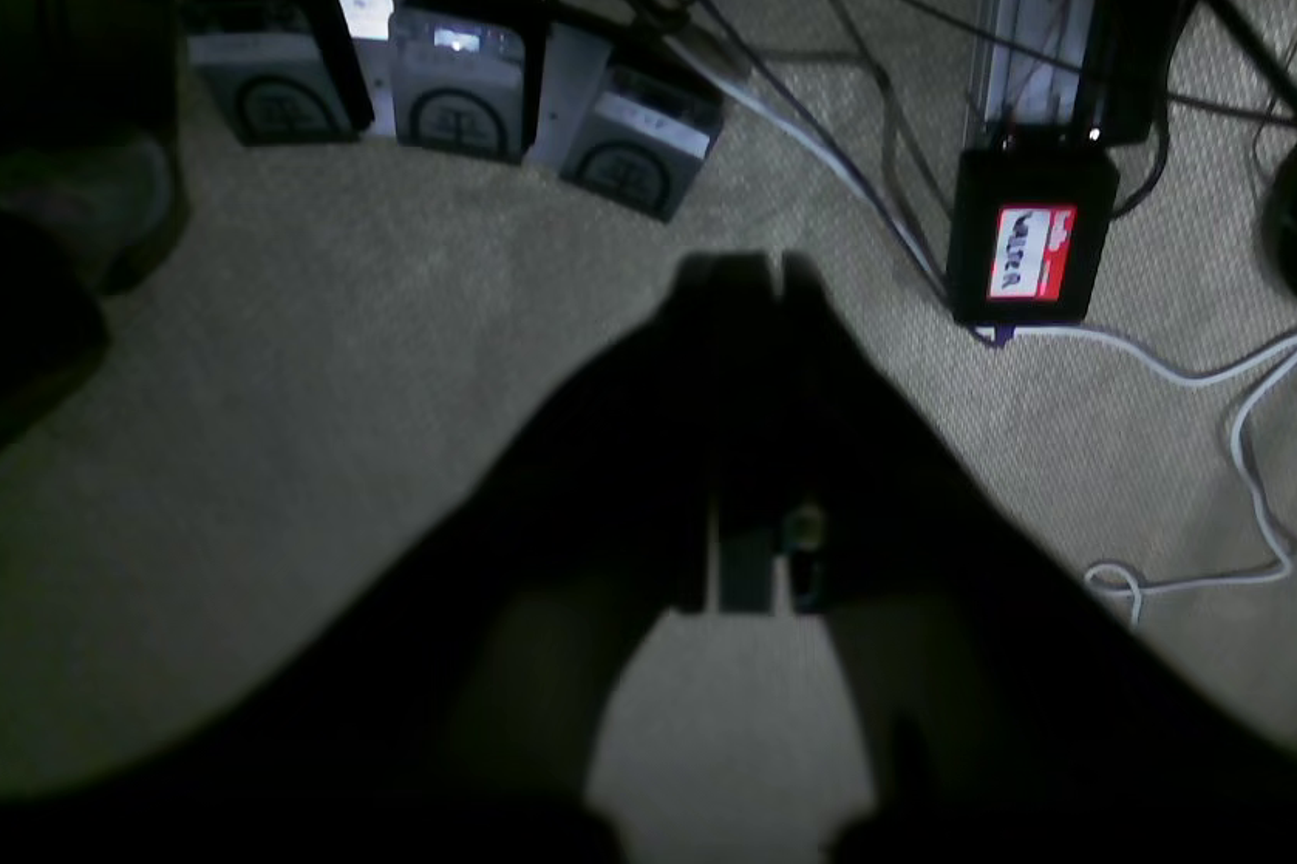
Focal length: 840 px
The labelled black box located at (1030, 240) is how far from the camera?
about 57.6 cm

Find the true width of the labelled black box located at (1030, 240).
about 10.2 cm

